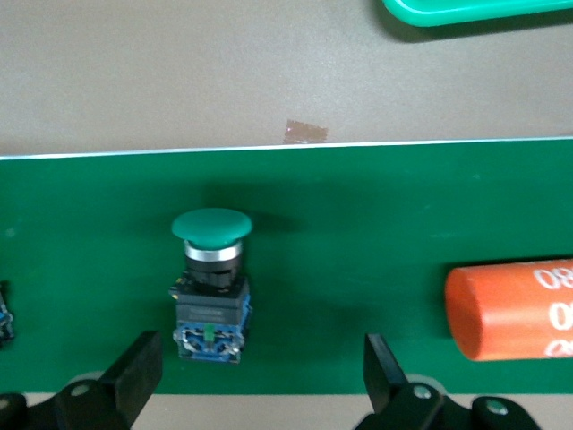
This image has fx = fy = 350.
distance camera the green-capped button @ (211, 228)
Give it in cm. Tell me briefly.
Approximately 17.4 cm.
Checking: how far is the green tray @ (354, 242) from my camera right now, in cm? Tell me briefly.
Somewhere near 18.9 cm.
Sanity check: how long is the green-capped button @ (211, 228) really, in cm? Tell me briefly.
Around 4.1 cm long.
